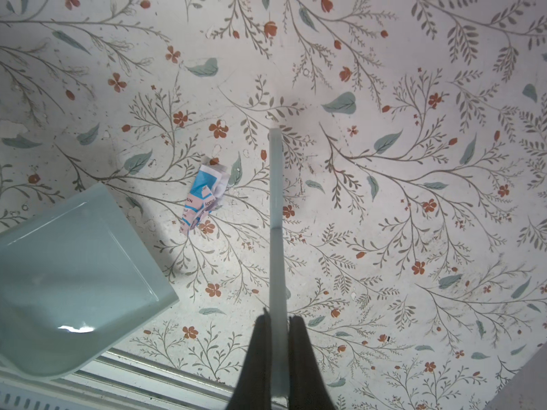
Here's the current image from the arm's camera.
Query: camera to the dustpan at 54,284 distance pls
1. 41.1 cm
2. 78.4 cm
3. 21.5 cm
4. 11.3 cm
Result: 3.
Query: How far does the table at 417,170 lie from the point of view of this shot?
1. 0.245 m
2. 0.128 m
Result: 1.
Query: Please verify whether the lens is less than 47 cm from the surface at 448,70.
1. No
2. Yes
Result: 2.
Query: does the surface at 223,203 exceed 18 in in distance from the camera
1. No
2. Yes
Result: 1.
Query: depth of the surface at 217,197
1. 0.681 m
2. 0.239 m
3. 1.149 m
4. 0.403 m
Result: 2.
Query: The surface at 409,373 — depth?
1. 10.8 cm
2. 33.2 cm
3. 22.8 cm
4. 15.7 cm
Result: 2.
